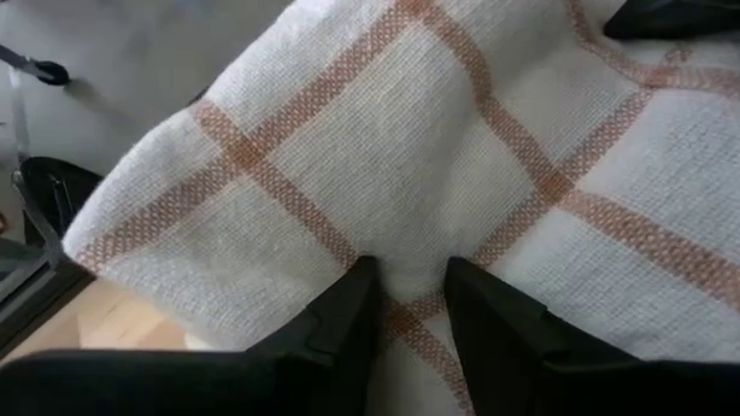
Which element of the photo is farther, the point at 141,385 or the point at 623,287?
the point at 623,287

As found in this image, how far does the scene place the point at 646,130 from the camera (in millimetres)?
105

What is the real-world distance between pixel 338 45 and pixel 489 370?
0.086 m

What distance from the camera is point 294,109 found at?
0.333ft

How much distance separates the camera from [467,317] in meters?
0.090

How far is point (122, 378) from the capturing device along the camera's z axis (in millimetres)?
35

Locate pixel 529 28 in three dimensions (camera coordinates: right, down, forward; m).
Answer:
(0.044, -0.049, 0.107)

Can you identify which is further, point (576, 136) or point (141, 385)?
point (576, 136)

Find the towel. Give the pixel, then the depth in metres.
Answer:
(379, 148), 0.102 metres

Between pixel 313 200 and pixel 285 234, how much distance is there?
0.012 m

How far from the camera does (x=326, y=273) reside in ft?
0.340

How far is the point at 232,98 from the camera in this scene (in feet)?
0.331

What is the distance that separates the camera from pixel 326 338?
63 mm

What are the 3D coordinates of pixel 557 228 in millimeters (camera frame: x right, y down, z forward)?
(51, 6, 106)

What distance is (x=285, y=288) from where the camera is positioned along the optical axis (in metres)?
0.101

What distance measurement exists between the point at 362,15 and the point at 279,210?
5.5cm

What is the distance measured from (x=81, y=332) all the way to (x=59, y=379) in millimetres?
208

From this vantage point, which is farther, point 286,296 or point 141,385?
point 286,296
